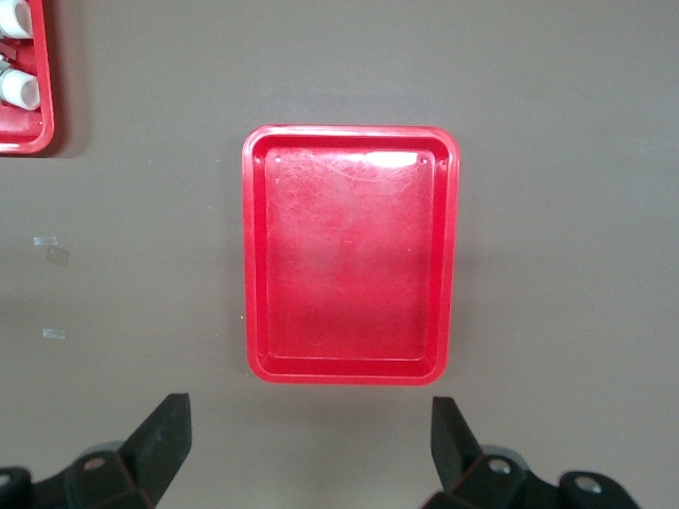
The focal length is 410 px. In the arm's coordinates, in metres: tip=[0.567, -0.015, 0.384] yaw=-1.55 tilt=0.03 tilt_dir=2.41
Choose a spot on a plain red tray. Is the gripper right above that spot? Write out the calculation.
Plain red tray: pixel (350, 255)
Spot straight below the gripper: (337, 260)
Gap right in the image ~ 0.018 m
Gap up in the image ~ 0.008 m
Image right, in the arm's axes = (cos(yaw), sin(yaw)) = (cos(-1.55), sin(-1.55)) = (0.021, -1.000)
Image up, in the arm's axes = (-sin(yaw), cos(yaw)) = (1.000, 0.021)
Move = gap right * image right + gap up * image up = 0.018 * (0.021, -1.000) + 0.008 * (1.000, 0.021) = (0.008, -0.018) m
New position = tip + move = (0.567, -0.015) + (0.008, -0.018) = (0.575, -0.033) m
Distance to move = sqrt(0.008**2 + (-0.018)**2) = 0.01970 m
Lined up (within 0.02 m)? 0.01970 < 0.02, so yes
